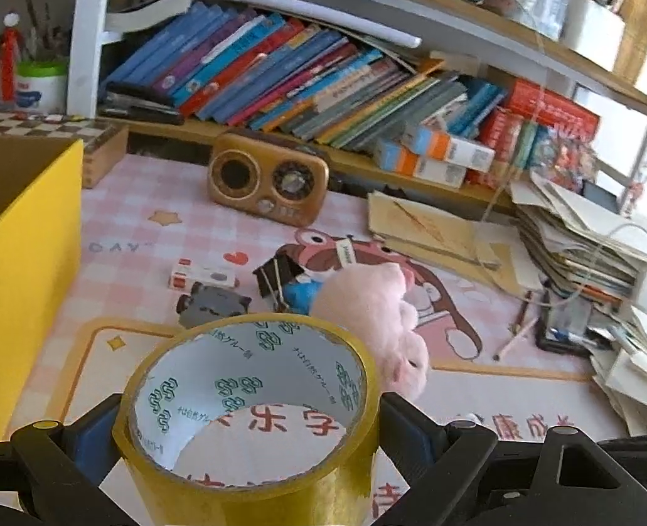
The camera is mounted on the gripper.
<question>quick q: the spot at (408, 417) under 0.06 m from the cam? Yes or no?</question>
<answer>No</answer>
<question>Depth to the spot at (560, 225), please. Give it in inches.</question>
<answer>24.2 in</answer>
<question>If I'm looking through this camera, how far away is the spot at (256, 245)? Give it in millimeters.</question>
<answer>490 mm</answer>
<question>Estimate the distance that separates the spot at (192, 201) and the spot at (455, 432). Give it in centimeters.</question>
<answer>48.6 cm</answer>
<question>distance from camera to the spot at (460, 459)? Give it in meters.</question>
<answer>0.083 m</answer>
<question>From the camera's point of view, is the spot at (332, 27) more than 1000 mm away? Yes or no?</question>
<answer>No</answer>
